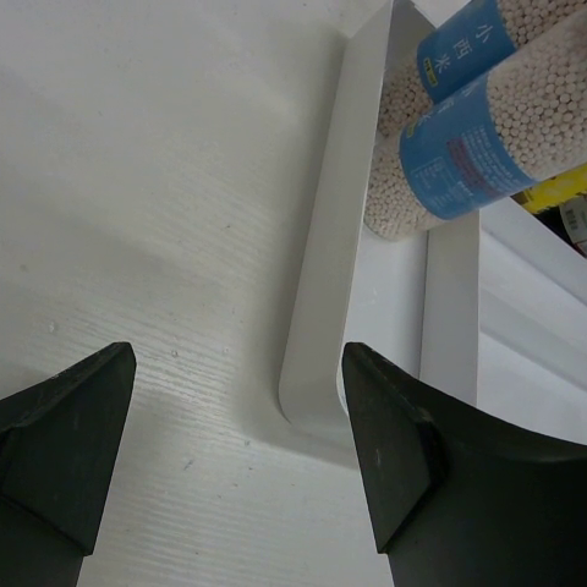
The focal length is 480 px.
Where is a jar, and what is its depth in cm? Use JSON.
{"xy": [566, 100], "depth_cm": 18.6}
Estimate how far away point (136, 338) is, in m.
0.195
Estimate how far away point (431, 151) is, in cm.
23.5
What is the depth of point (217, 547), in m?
0.191
